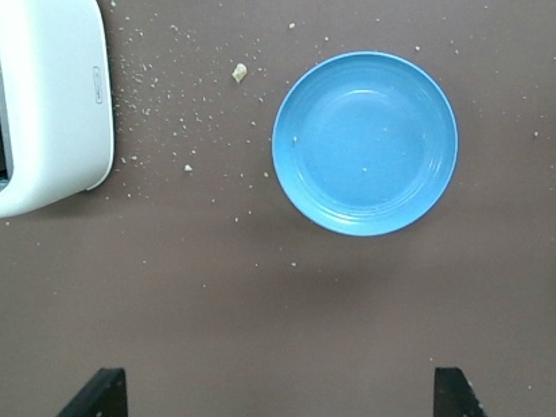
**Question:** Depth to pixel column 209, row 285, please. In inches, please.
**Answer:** Approx. 24.8 inches

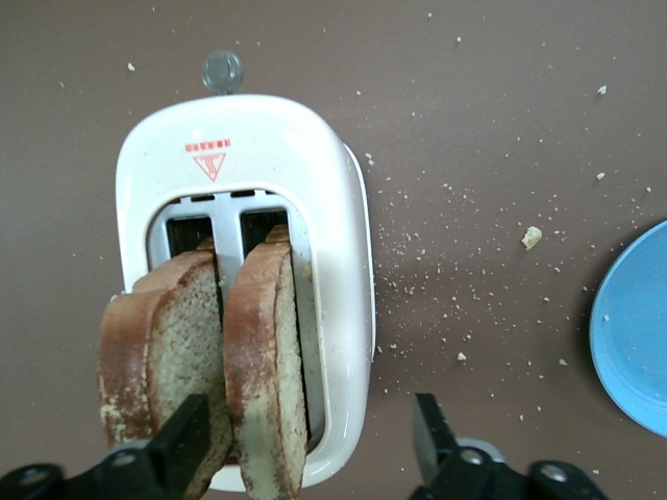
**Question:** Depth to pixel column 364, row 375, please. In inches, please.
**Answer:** Approx. 9.0 inches

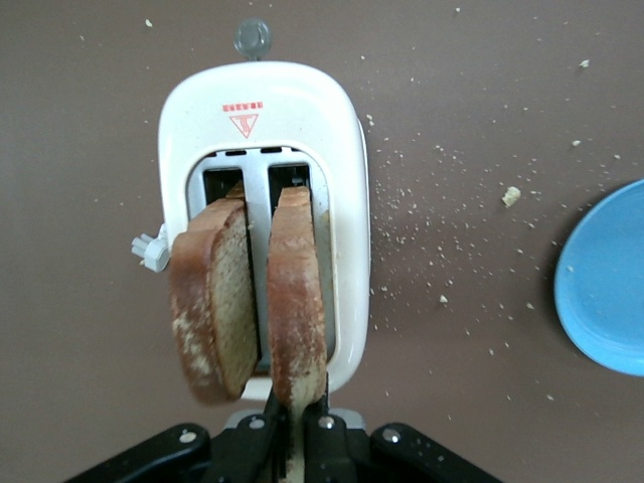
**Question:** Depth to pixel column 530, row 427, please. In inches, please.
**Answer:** Approx. 16.9 inches

